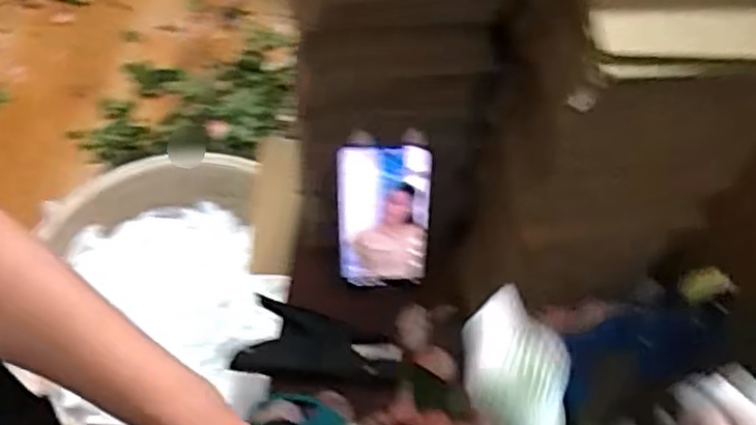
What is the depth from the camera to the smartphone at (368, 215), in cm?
64.9
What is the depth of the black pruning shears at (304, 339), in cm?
65.0
